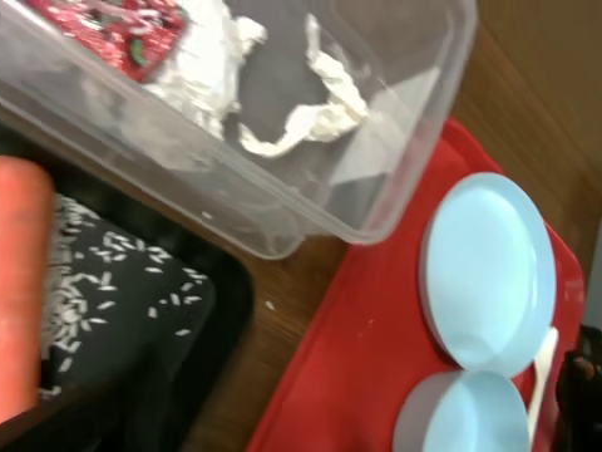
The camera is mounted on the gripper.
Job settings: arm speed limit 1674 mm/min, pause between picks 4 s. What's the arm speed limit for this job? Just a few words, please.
1674 mm/min

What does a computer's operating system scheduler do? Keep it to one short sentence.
It decides which program or task gets to use the processor and when.

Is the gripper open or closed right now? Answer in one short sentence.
The gripper looks open, with dark parts far apart at the two lower edges of the photo.

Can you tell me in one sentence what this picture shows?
A clear plastic container with crumpled wrappers, a black tray with white grains and an orange object, and a red tray with light blue dishes sit on a wooden surface.

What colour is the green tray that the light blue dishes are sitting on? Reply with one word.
Red

Say whether the arm needs to shift left or right to align with the red-and-white wrapper located at x=110, y=25. Answer in a sentence.
With respect to the fingers, the red-and-white wrapper located at x=110, y=25 is located on the left.

